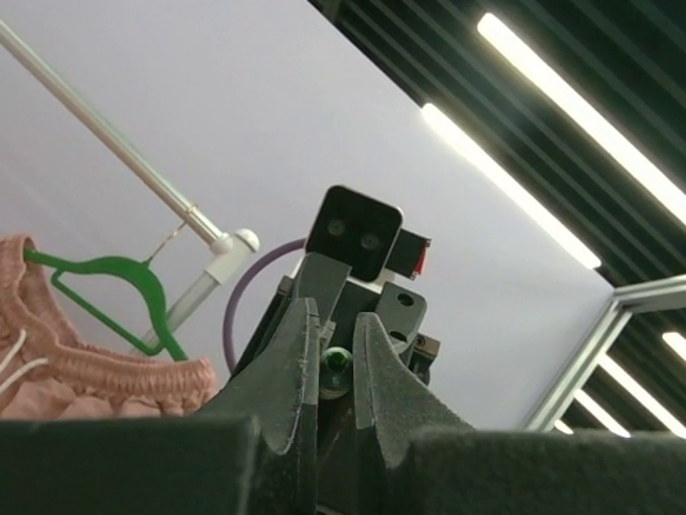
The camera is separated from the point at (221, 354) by 75.5 cm.
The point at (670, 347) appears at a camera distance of 291.2 cm.
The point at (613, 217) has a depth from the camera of 244.4 cm.
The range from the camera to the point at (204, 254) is 78.8 cm.
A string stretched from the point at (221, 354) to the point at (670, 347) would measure 280.1 cm.
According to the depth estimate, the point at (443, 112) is 268.3 cm from the camera.
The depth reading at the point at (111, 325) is 58.1 cm.
